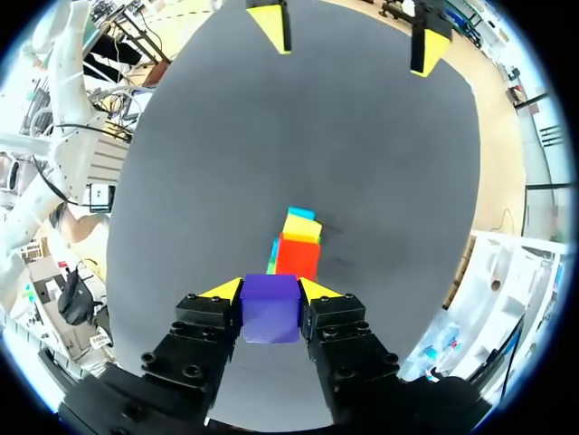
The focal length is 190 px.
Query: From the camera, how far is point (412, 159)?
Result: 235mm
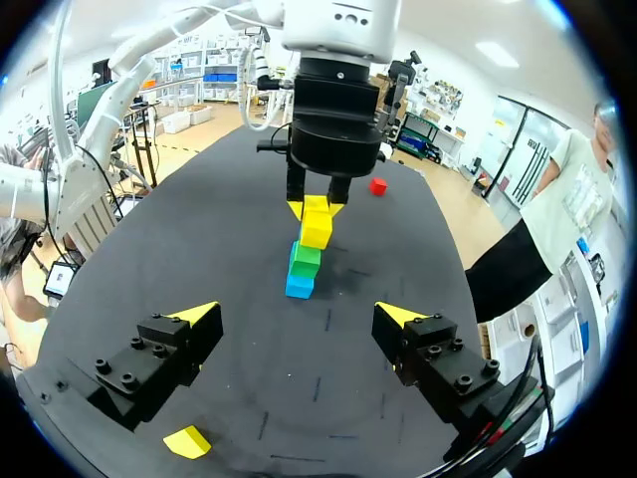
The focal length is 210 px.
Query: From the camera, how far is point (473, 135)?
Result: 2782mm
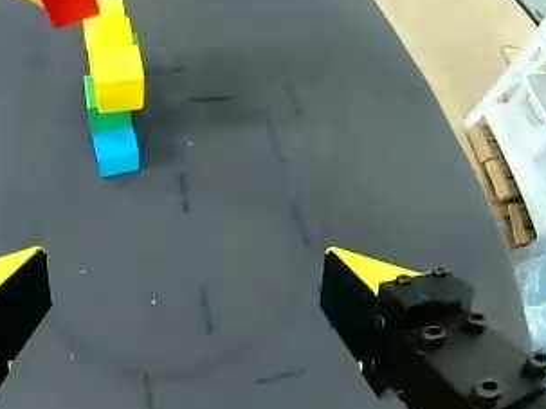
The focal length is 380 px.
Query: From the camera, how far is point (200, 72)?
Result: 330mm
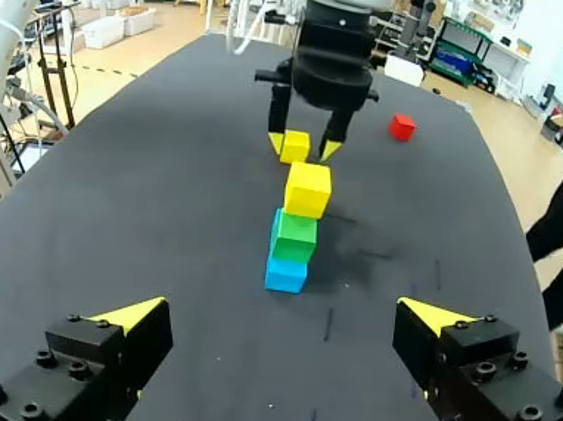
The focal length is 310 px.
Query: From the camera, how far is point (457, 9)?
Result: 2734mm
